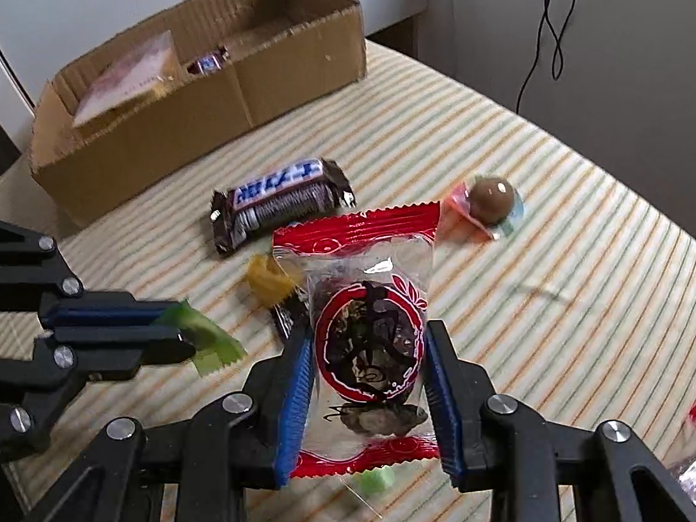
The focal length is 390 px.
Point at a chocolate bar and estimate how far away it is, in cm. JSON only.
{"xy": [276, 202], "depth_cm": 20.3}
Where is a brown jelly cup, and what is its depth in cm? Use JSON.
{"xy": [491, 202], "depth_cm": 19.9}
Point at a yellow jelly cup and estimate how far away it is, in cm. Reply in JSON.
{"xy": [267, 278], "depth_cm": 18.3}
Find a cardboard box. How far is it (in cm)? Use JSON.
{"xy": [211, 103], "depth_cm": 22.4}
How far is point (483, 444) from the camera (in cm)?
6.9
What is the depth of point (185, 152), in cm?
24.1
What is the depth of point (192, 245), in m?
0.214
